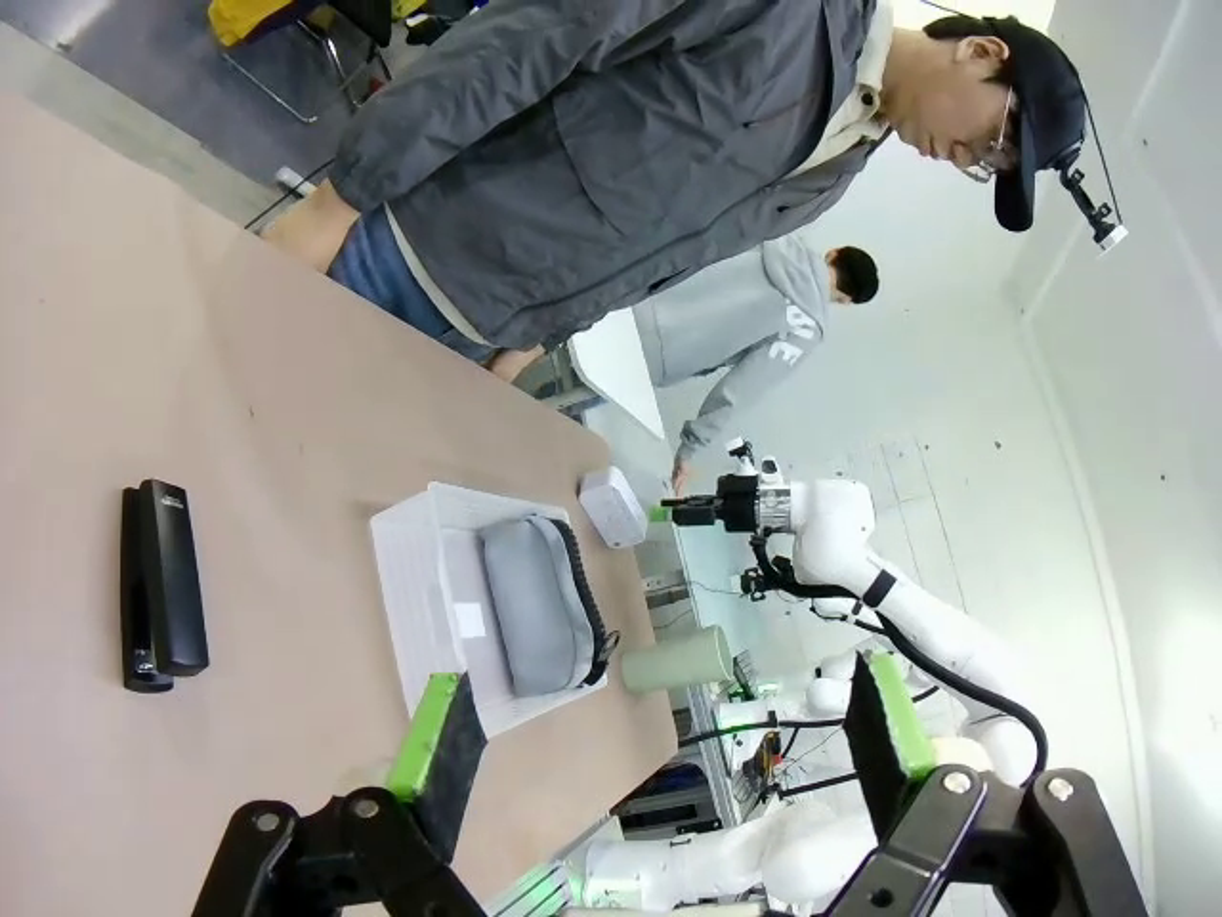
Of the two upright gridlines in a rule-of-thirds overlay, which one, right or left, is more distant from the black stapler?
right
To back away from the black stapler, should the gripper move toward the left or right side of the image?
right
